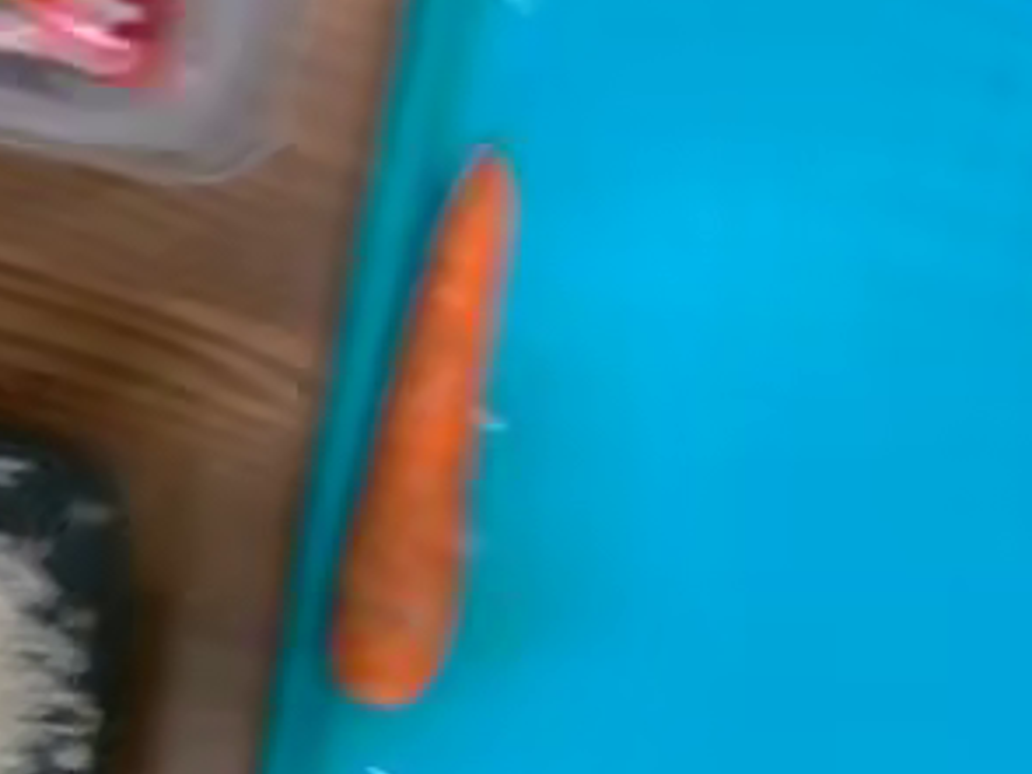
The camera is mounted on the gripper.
For the quickest grab of the flat teal plastic serving tray @ [981, 446], should the gripper parked at the right or left edge of the picture be used?
right
With 12 o'clock as straight ahead, which is closer to the direction of the flat teal plastic serving tray @ [981, 446] for a viewer in front of the camera looking back at it: 9 o'clock or 3 o'clock?
9 o'clock
